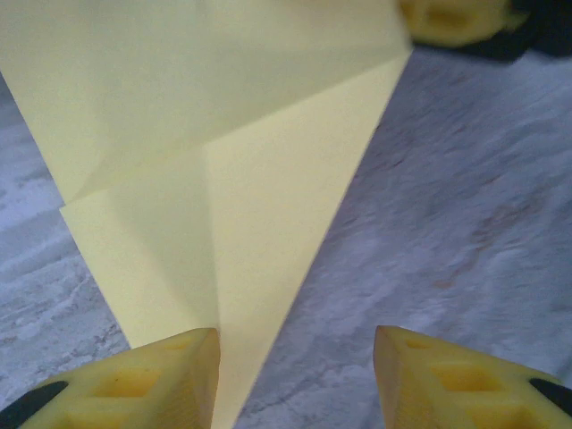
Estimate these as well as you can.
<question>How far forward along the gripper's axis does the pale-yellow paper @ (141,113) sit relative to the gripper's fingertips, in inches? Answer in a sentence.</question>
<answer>The forward offset of the pale-yellow paper from the gripper's fingertips along the tool axis is 1.7 in.</answer>
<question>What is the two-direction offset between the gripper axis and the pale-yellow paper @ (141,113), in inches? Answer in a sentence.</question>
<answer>The in-plane displacement from the gripper axis to the pale-yellow paper @ (141,113) amounts to 1.9 in to the left and 2.1 in up.</answer>
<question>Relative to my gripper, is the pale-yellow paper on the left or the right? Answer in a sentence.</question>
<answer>Horizontally, the pale-yellow paper is offset from the gripper to the left.</answer>
